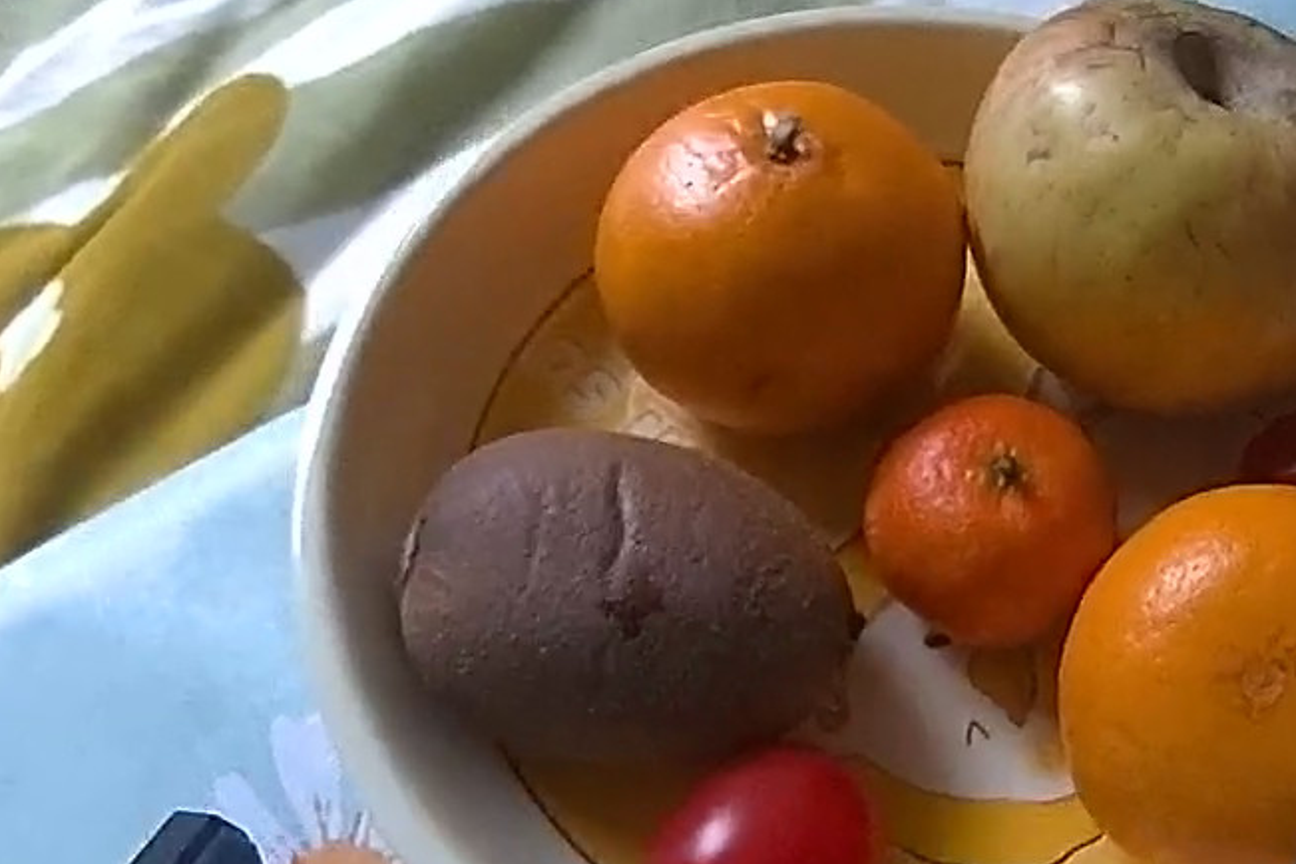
Operator: Suppose a robot drags the large yellowish apple at 1175,217 a little to the right. Relative to the image, is that toward the centre or away from the centre?
Robot: Away from the centre.
Operator: Which way in the image would the large yellowish apple at 1175,217 need to slide to cover the brown kiwi at 618,596, left or right?
Robot: Left.
Operator: If a gradient fades the image to black at its bottom edge, which of the brown kiwi at 618,596 or the large yellowish apple at 1175,217 would be dimmed more?
Robot: The brown kiwi.
Operator: A curtain is raised over the photo from its bottom edge. Which of the brown kiwi at 618,596 or the large yellowish apple at 1175,217 gets covered first?
Robot: The brown kiwi.
